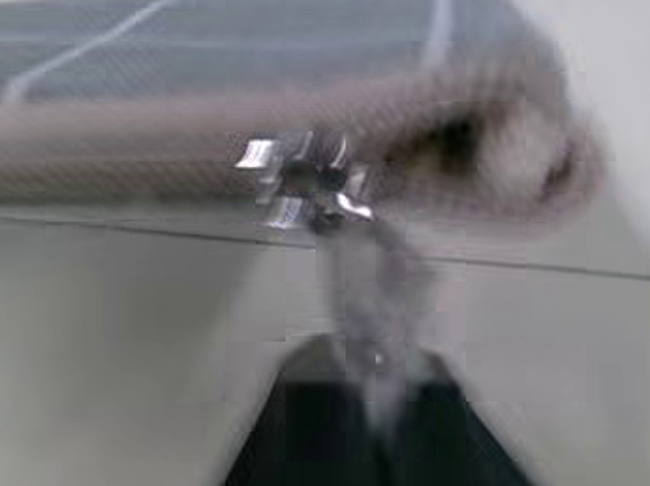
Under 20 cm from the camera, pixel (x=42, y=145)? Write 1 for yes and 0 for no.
1
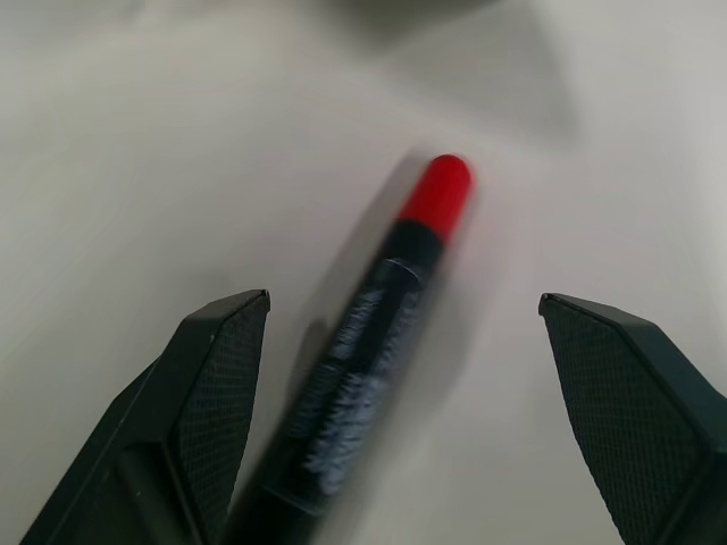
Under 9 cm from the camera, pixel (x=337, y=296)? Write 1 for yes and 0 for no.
0
